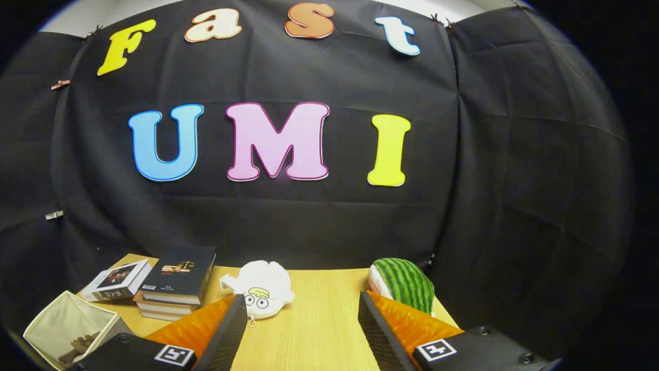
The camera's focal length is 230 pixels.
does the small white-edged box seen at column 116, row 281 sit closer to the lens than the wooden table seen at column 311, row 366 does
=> no
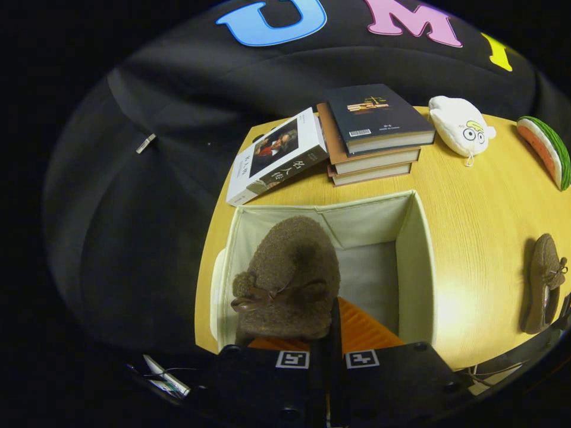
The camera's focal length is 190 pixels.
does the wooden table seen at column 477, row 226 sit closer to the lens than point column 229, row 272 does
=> no
